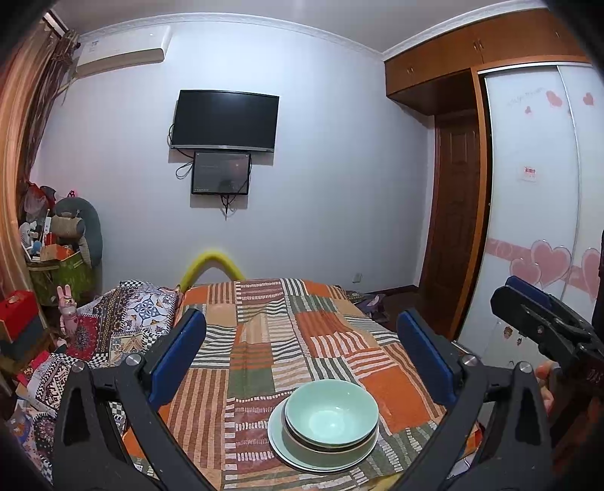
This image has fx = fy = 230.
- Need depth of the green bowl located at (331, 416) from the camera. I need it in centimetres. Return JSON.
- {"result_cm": 31.4}
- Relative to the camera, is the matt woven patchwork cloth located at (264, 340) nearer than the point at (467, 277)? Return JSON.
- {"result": true}
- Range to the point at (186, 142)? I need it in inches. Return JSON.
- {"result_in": 50.7}
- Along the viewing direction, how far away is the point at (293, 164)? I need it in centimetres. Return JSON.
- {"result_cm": 167.3}
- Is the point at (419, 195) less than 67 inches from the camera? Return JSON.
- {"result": false}
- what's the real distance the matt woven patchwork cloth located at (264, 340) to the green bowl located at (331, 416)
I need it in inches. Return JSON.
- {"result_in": 14.2}
